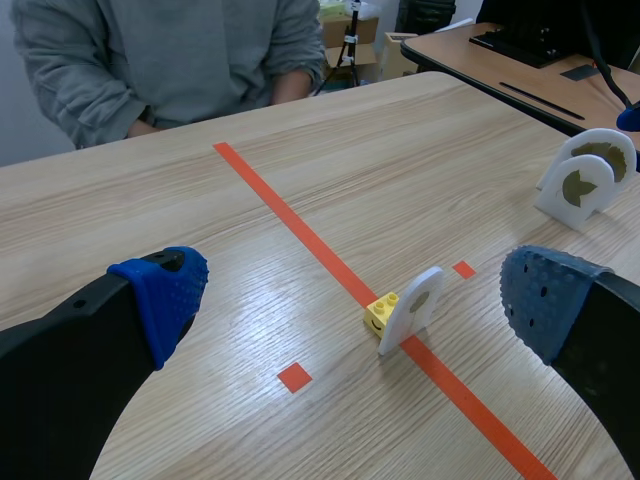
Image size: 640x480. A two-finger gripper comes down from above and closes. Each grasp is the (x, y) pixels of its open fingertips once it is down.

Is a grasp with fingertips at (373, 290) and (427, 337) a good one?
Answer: Yes

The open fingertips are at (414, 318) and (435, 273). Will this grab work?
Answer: No

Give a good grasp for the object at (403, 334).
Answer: [[395, 285], [432, 320]]

